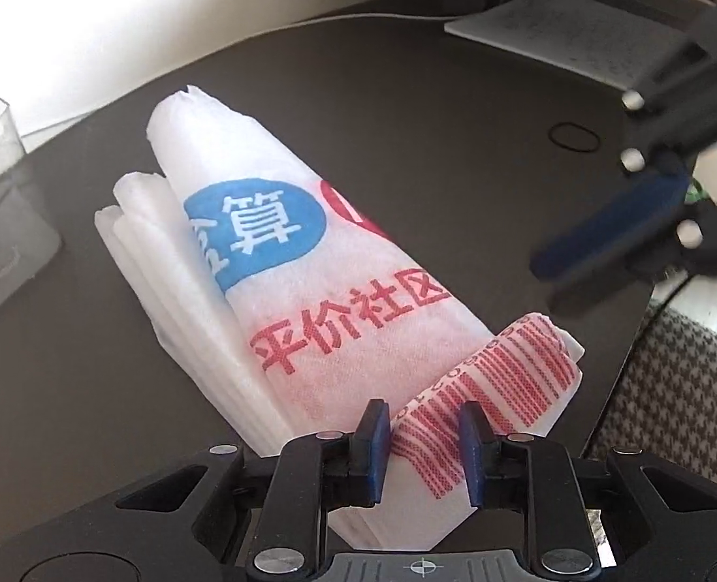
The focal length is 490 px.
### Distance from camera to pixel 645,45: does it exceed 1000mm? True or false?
false

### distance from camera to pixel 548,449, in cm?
Close to 9.5cm.

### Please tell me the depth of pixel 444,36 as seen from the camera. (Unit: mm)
Close to 507mm.

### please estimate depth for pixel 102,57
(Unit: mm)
365mm from the camera.

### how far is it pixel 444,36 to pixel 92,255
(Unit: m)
Estimated: 0.444m.

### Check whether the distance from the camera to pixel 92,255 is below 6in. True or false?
false

